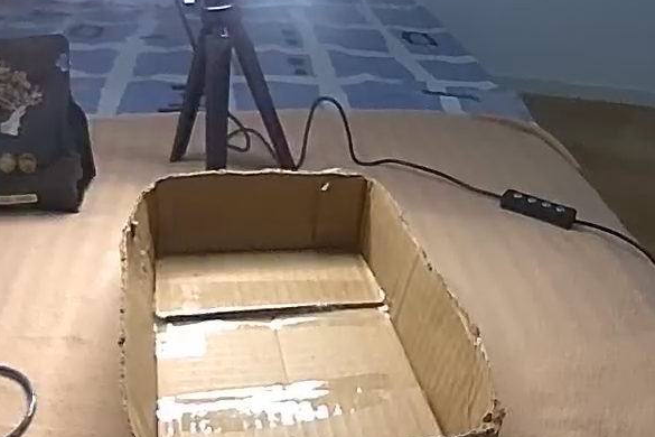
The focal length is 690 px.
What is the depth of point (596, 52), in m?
1.947
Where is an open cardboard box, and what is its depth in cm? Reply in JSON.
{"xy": [309, 349], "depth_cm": 42.7}
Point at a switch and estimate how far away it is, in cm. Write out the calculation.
Position in the image: (539, 205)
Opposite edges: (500, 197), (578, 221)
Size in the image = √((578 - 500)² + (221 - 197)²) = 82 px
True size ≈ 7.5 cm
Depth = focal length · true size / size in the image = 690 · 7.5 / 82 = 63.1 cm
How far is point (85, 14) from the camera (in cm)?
117.4
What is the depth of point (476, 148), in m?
0.740
